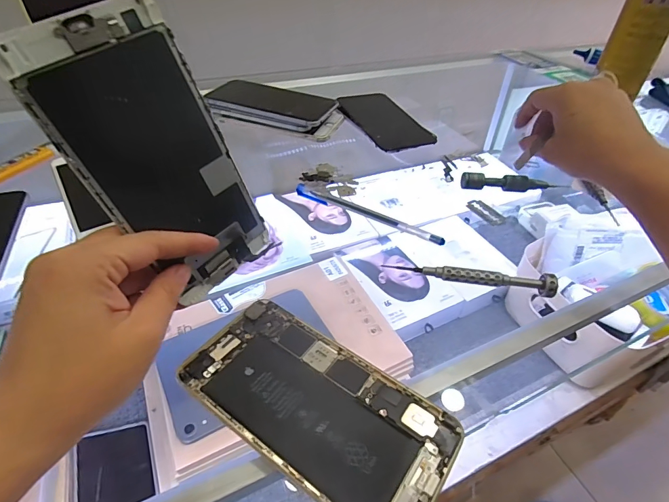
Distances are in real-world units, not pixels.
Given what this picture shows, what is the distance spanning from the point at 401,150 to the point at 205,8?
192.7 cm

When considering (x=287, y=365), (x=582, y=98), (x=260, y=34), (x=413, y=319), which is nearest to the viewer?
(x=287, y=365)

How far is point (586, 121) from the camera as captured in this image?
11.12 inches

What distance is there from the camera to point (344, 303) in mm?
537

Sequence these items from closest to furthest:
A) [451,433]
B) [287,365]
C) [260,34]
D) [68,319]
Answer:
1. [68,319]
2. [451,433]
3. [287,365]
4. [260,34]

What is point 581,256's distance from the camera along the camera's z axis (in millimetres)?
576

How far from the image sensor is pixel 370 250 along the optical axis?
0.662 metres

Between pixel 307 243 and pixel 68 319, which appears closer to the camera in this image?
pixel 68 319

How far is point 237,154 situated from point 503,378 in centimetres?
57.2

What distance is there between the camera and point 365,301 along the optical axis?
540 millimetres

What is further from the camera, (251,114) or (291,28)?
(291,28)

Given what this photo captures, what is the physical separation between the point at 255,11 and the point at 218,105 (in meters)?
1.831

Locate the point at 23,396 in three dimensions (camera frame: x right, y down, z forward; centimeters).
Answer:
(-12.5, 5.9, 16.5)

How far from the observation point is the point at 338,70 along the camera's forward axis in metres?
2.144

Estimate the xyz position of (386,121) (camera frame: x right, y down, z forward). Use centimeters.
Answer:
(6.6, -16.2, 48.5)

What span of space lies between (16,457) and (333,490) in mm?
134

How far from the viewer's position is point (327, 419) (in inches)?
8.60

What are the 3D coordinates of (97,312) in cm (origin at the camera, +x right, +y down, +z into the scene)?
(-10.4, 2.7, 17.7)

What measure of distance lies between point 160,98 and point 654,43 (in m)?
0.577

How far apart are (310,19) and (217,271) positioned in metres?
2.196

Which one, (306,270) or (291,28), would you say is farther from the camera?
(291,28)

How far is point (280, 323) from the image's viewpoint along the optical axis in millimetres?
267

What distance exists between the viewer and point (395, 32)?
2.124 m
